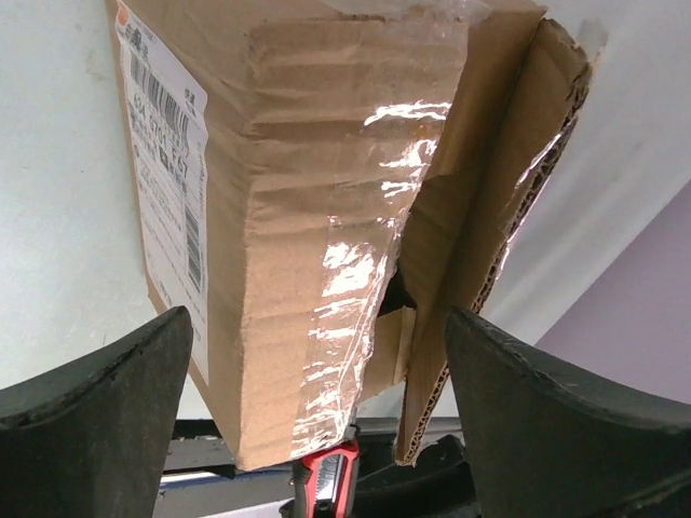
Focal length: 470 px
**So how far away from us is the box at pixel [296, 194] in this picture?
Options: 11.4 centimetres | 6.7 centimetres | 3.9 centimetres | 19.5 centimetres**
11.4 centimetres

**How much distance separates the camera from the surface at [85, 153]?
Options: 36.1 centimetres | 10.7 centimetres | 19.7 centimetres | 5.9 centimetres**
19.7 centimetres

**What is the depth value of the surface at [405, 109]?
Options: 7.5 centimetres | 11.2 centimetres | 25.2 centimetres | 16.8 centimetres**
11.2 centimetres

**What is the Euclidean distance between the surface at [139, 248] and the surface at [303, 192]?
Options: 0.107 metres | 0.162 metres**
0.162 metres

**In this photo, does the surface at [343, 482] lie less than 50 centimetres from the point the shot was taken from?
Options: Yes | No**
Yes

